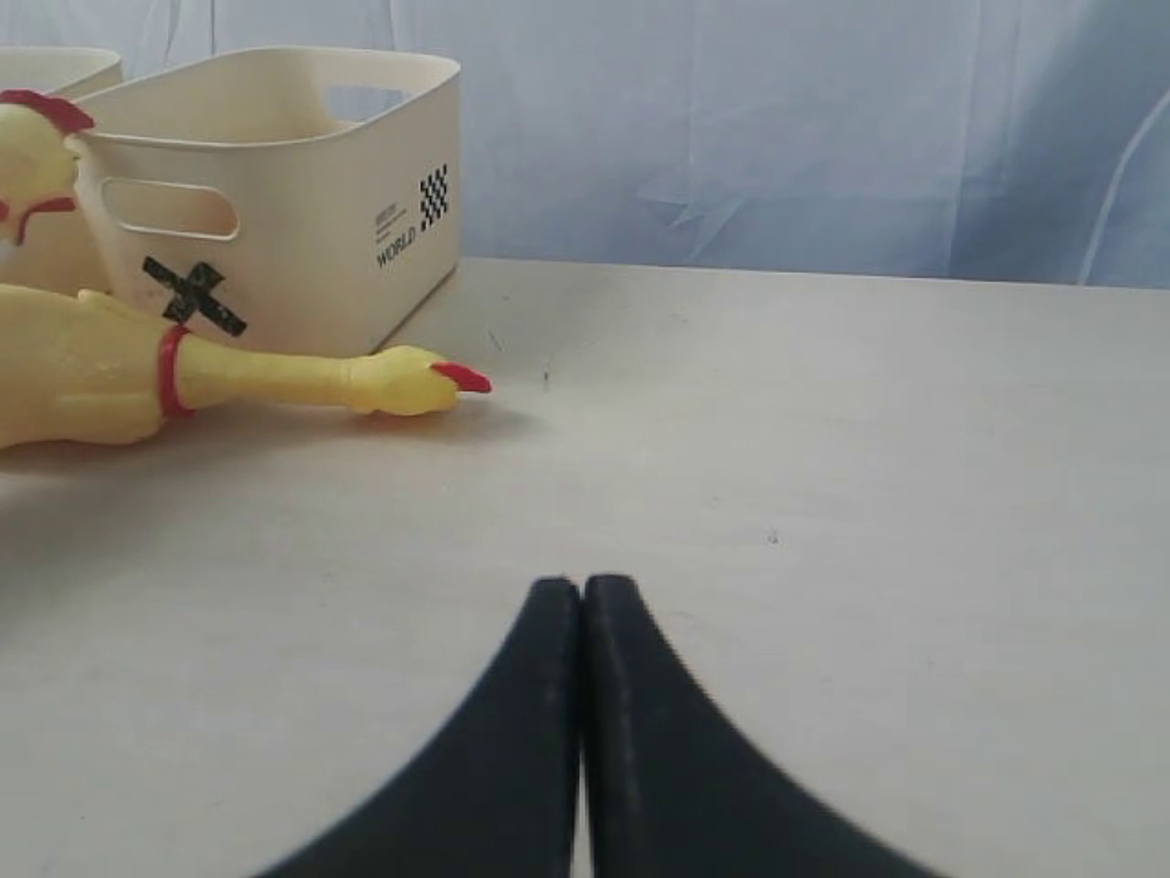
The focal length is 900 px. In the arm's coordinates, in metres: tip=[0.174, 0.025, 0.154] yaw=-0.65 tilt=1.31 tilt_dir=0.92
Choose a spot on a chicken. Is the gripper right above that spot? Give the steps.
Chicken: at (95, 370)
Spot straight below the gripper: below the picture
Offset right in the picture ~ -0.236 m
Offset up in the picture ~ 0.298 m
Picture right, in the arm's axes = (cos(yaw), sin(yaw)) = (cos(-0.65), sin(-0.65)) = (0.796, -0.605)
Picture up, in the arm's axes = (-sin(yaw), cos(yaw)) = (0.605, 0.796)
Move = offset right * picture right + offset up * picture up = -0.236 * (0.796, -0.605) + 0.298 * (0.605, 0.796) = (-0.008, 0.380) m
Goal = tip + move = (0.174, 0.025) + (-0.008, 0.380) = (0.166, 0.405) m
Distance to move = sqrt((-0.008)**2 + 0.380**2) = 0.380 m
Lined up (within 0.02 m)? 0.380 >= 0.02, so no
